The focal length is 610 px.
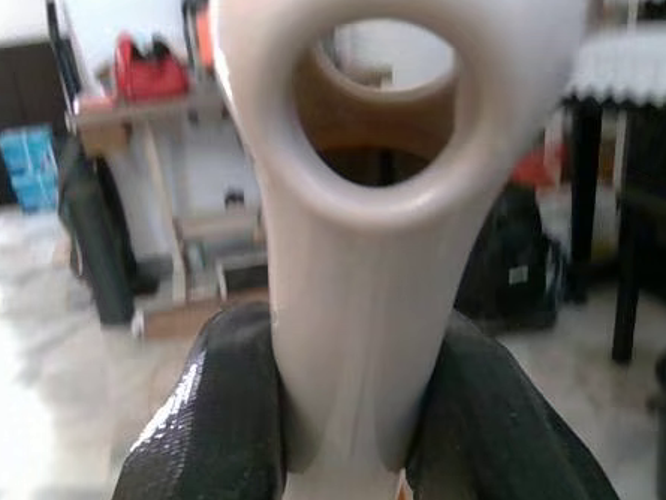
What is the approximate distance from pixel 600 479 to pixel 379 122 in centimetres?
4.6

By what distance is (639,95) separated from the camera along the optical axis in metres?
1.343

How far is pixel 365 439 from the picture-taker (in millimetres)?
78

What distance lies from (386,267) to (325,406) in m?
0.023

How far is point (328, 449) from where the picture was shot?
8.0 centimetres

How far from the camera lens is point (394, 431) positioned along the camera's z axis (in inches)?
3.13

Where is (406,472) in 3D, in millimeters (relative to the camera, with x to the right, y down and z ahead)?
(11, 33, 91)

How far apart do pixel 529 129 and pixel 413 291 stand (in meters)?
0.020

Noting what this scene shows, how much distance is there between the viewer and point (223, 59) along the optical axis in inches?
2.41

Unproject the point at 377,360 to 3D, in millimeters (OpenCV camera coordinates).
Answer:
(5, 13, 69)

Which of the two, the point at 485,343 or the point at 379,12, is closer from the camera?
the point at 379,12

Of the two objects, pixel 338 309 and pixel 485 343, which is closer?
pixel 338 309

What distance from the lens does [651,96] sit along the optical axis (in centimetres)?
131.4

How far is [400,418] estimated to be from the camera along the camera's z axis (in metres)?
0.078

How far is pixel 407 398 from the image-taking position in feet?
0.249
